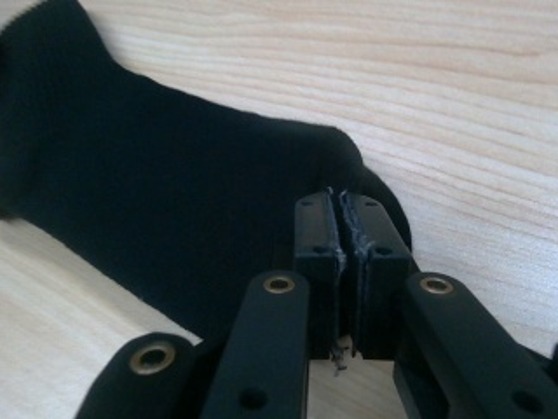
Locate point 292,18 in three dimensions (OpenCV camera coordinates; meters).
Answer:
(0.007, -0.100, 0.197)

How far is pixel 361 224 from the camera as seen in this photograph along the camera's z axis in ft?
0.280

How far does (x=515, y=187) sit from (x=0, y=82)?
0.846ft

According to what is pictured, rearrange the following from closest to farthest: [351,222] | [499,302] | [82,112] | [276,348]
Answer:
[276,348] → [351,222] → [499,302] → [82,112]

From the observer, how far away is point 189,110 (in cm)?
17.6

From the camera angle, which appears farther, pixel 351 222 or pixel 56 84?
pixel 56 84

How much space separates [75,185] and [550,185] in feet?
0.607

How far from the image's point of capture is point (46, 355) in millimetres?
136

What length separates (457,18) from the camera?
6.70 inches

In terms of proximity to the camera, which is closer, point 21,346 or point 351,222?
point 351,222

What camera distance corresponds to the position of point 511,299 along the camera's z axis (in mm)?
110

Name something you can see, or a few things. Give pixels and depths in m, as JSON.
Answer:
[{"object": "sock", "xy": [156, 201], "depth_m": 0.148}]

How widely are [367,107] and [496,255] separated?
0.077 meters

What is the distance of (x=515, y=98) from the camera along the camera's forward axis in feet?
0.468

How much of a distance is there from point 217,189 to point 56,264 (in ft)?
0.240

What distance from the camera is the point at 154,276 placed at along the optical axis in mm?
122

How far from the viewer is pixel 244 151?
150 millimetres

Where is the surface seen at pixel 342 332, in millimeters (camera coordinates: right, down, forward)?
(15, 29, 89)
